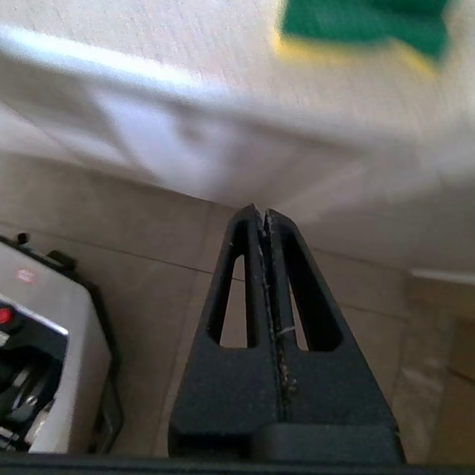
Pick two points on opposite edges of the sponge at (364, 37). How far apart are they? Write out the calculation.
Real span: about 10.6 cm
Endpoints: (274, 37), (448, 37)
Span in the image = 448 - 274 = 174 px
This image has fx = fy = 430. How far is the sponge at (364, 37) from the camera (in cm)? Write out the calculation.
Distance = focal length * real span / span in the image = 430 * 10.6 / 174 = 26.2 cm
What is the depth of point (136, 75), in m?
0.25
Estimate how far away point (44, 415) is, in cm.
86.4
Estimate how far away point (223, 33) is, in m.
0.25
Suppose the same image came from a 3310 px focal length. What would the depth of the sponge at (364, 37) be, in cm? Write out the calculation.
Distance = focal length * real span / span in the image = 3310 * 10.6 / 174 = 201.6 cm
